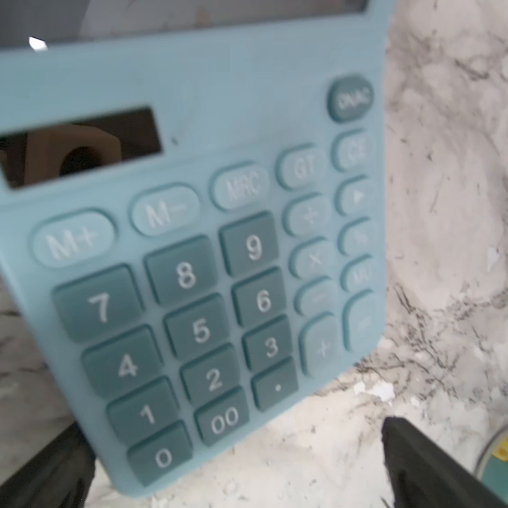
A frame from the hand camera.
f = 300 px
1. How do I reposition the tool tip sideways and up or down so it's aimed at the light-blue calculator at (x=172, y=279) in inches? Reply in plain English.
Slide 0.6 inches left and 2.1 inches up.
